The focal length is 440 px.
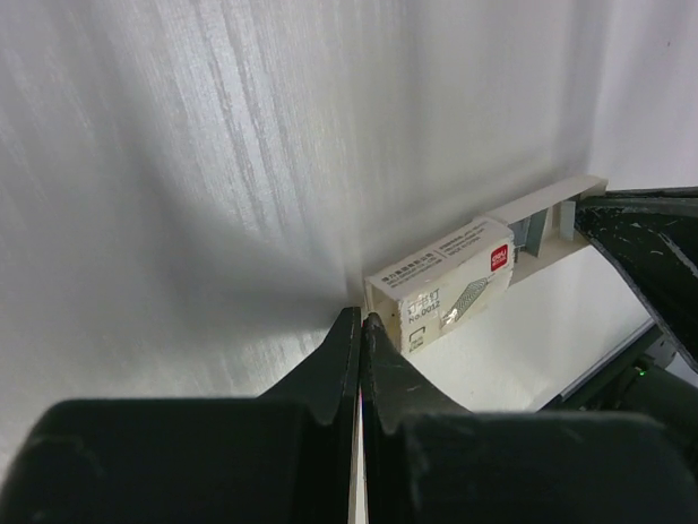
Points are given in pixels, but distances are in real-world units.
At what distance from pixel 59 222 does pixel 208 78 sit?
4.2cm

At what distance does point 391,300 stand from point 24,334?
9.1 centimetres

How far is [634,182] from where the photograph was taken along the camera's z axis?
230 mm

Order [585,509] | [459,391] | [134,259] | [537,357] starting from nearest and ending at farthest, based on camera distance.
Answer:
[585,509] < [134,259] < [459,391] < [537,357]

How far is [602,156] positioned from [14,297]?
220mm

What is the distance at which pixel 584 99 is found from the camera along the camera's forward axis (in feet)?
0.56

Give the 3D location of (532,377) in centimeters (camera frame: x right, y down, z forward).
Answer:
(11.1, 7.0, 26.4)

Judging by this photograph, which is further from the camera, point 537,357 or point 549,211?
point 537,357

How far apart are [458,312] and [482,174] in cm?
5.0

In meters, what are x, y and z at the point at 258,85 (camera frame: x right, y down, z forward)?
(-0.020, -0.039, 0.099)

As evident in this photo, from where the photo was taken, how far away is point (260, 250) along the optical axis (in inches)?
4.64

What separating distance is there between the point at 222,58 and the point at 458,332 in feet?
0.47

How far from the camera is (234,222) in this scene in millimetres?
110

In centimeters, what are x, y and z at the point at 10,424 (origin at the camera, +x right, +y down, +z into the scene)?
(-7.7, 3.7, 10.0)

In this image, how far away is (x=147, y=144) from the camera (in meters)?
0.09

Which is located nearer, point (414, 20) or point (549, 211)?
point (414, 20)

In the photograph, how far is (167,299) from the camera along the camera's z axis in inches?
4.29

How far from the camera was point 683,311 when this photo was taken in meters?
0.16

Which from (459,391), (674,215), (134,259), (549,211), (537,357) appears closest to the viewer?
(134,259)

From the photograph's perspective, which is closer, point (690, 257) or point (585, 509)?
point (585, 509)

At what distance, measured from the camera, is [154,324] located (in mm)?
110

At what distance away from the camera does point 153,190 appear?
0.10m

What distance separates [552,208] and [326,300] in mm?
104
